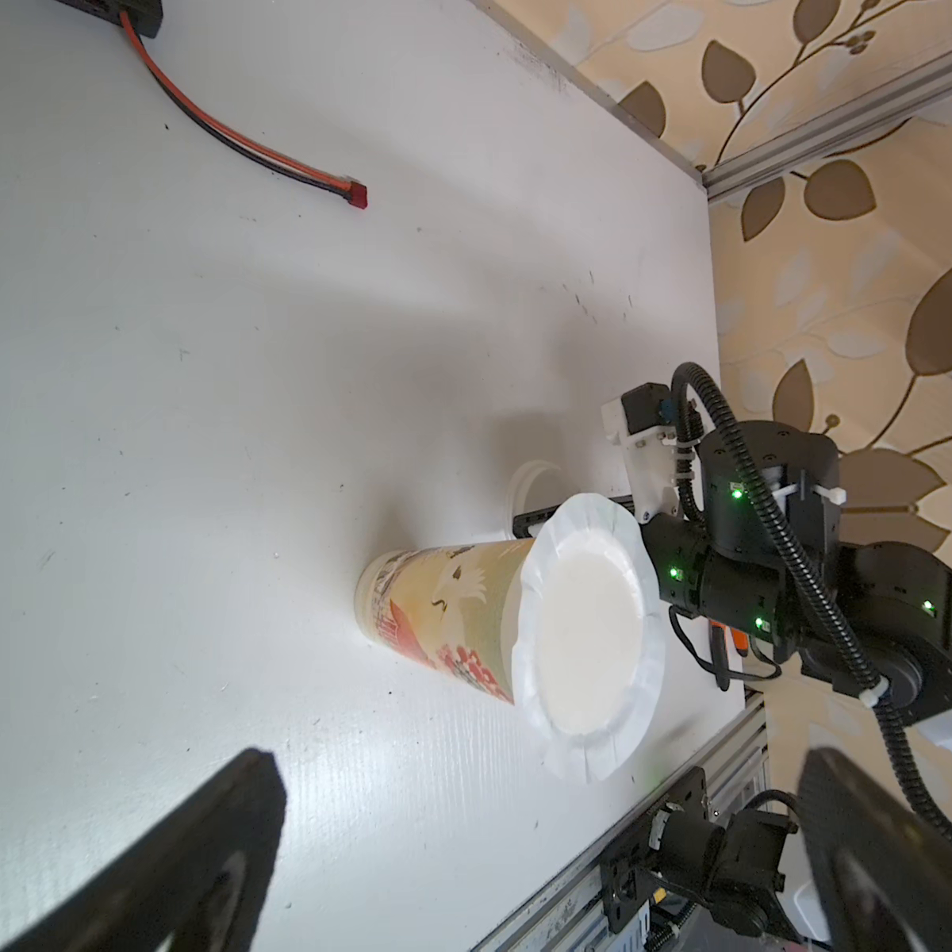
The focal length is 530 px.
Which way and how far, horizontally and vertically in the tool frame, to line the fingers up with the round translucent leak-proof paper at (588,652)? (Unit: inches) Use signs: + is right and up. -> (+0.8, -3.4)
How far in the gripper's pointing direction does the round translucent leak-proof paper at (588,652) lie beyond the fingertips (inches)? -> 4.6
